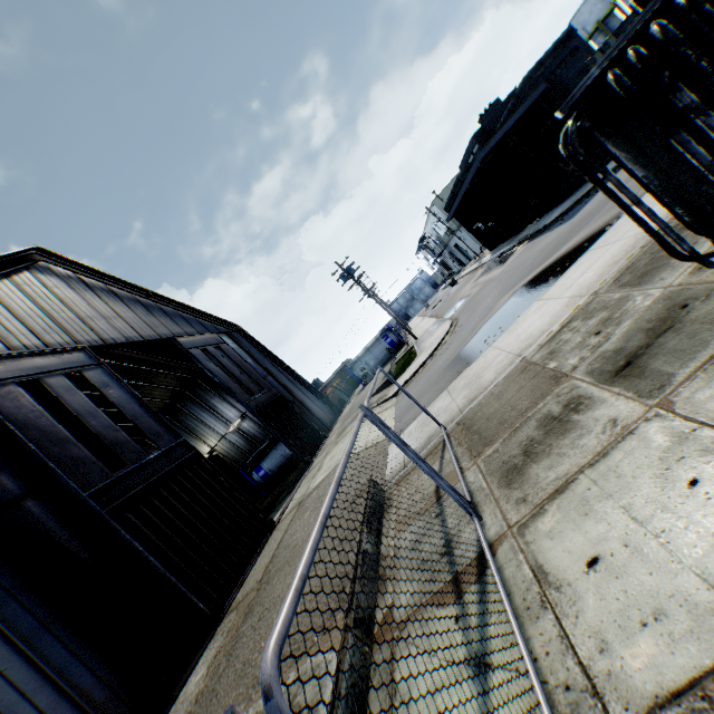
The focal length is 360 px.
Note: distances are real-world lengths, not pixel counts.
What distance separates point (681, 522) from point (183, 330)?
916 inches

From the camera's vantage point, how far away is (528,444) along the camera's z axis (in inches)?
205

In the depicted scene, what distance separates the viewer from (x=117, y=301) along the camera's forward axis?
746 inches

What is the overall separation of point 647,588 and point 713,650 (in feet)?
1.69

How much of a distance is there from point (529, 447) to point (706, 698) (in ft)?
10.7

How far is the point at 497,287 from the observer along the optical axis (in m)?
19.5

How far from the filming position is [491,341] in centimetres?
1191

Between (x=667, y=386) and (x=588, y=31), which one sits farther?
(x=588, y=31)

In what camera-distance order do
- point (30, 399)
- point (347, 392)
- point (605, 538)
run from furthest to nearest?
1. point (347, 392)
2. point (30, 399)
3. point (605, 538)

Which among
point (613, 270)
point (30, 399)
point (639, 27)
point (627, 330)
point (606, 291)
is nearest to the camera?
point (639, 27)

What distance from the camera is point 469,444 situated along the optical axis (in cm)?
682

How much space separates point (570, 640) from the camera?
2.74 m

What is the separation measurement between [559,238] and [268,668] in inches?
725

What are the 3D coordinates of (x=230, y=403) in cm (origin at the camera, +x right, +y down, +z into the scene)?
(-1062, 388, 2995)

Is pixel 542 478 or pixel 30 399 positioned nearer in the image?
pixel 542 478

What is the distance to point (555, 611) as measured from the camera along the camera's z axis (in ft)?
9.87

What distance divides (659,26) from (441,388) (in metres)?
10.3

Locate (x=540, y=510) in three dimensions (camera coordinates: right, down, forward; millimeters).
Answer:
(2070, 1730, 4027)

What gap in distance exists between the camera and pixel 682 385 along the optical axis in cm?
374

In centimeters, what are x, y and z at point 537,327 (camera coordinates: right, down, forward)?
(439, -72, 870)

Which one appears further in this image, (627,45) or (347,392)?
(347,392)

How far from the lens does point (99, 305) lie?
17547 mm

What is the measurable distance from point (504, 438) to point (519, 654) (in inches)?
130
